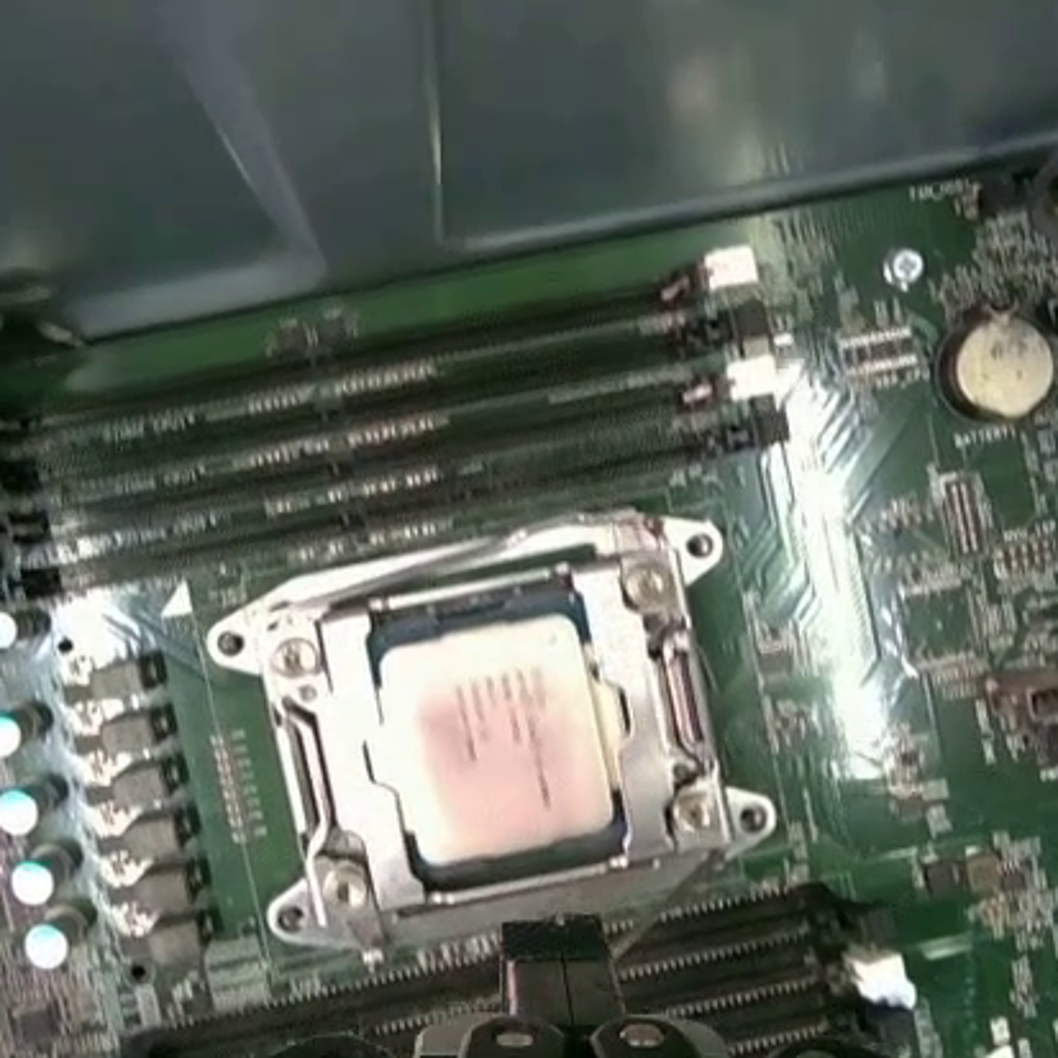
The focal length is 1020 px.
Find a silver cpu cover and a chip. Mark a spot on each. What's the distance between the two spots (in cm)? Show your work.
Silver cpu cover: at (488, 705), depth ≈ 19.4 cm
Chip: at (493, 756), depth ≈ 19.4 cm
Offset in the image plane ≈ 1.0 cm
Depth offset = 19.4 - 19.4 = 0.0 cm
Total distance = √(offset in the image plane² + depth offset²) = √(1.0² + 0.0²) = 1.0 cm
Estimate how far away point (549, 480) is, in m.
0.200
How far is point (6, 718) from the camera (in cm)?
18.9
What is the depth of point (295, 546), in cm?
19.9
